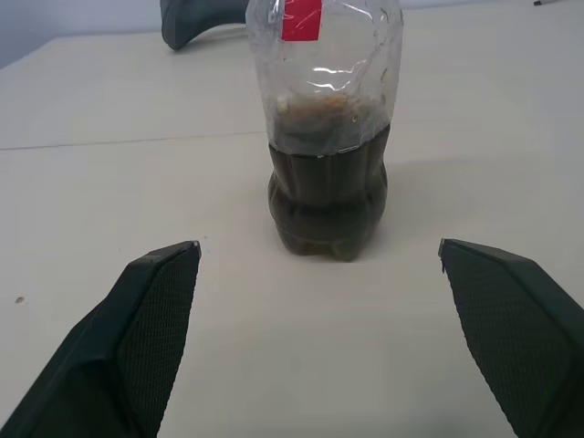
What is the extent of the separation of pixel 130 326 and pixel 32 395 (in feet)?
0.054

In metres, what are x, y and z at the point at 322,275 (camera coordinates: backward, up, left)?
(-0.201, -0.030, -0.017)

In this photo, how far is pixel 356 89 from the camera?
15.2 cm

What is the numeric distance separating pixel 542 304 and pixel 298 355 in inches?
4.47

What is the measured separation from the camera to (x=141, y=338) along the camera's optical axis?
0.065 m

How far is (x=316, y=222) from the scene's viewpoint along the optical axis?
0.185 meters

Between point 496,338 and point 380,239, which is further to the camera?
point 380,239

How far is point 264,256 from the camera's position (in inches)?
8.48

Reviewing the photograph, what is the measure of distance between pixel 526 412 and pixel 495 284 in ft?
0.080

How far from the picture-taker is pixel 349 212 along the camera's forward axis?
18.4 centimetres

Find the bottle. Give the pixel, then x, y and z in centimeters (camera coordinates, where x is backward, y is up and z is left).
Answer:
(328, 128), at (-15.5, 4.0, -1.5)

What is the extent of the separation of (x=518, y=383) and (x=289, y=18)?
139 millimetres

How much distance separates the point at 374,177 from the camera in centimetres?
18.7

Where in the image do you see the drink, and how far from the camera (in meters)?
(328,195), 0.177 meters

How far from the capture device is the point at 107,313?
6.3 centimetres

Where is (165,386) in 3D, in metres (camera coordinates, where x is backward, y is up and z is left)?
(-0.075, -0.035, 0.027)

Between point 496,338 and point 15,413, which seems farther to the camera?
point 496,338

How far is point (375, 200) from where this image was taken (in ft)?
0.626

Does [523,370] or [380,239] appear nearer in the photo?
[523,370]
